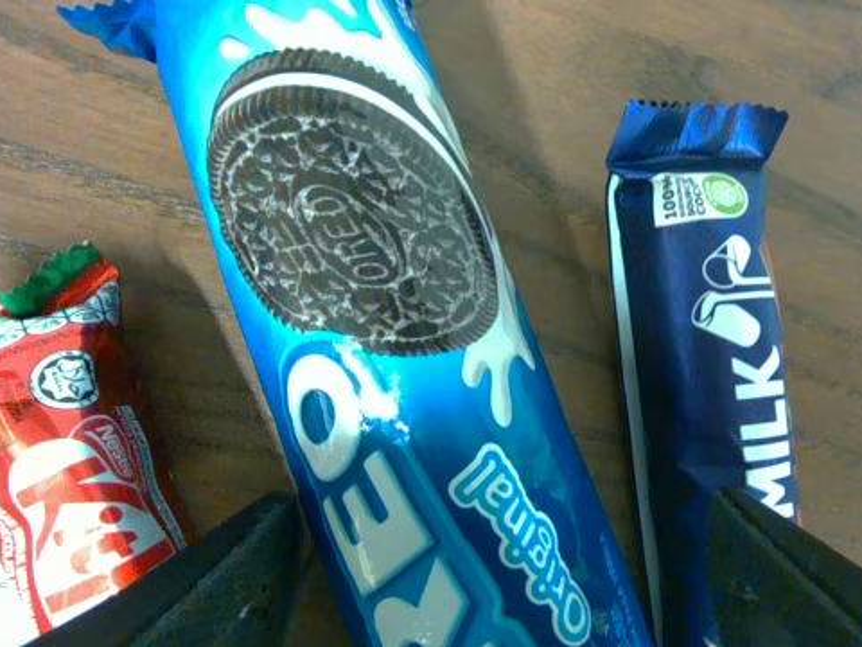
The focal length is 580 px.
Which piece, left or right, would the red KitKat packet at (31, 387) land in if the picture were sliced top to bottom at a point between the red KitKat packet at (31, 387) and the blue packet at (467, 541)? left
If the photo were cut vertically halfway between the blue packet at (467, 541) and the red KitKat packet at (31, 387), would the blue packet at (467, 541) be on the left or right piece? right
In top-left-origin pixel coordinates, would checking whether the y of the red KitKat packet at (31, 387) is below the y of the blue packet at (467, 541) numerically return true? yes
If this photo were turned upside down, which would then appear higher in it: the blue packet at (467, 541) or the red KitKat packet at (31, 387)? the blue packet
